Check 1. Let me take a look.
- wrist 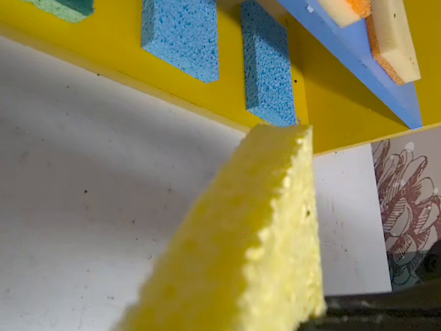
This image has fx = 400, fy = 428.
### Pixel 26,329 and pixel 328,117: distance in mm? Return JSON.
{"estimate_mm": 390}

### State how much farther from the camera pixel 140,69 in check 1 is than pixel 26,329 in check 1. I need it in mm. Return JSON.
{"estimate_mm": 77}

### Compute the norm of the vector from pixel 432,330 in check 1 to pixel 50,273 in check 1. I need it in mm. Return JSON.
{"estimate_mm": 189}

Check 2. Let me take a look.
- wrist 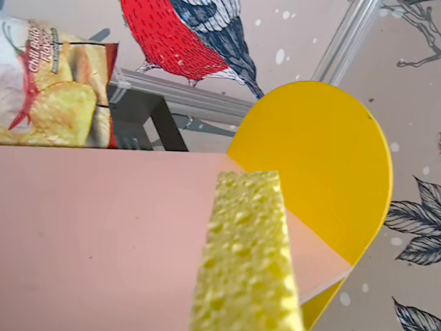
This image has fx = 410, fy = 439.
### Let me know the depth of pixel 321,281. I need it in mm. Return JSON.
{"estimate_mm": 360}

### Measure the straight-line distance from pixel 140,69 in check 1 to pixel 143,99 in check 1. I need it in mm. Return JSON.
{"estimate_mm": 24}

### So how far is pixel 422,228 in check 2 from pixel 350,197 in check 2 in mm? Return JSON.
{"estimate_mm": 369}

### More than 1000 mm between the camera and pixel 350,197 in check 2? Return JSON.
{"estimate": false}

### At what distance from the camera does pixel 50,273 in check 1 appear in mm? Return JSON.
{"estimate_mm": 228}

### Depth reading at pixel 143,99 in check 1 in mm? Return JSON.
{"estimate_mm": 305}

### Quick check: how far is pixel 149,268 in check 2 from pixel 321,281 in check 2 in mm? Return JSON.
{"estimate_mm": 171}

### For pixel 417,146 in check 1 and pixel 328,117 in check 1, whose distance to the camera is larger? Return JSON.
{"estimate": "pixel 417,146 in check 1"}

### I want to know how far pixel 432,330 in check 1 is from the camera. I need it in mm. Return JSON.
{"estimate_mm": 109}

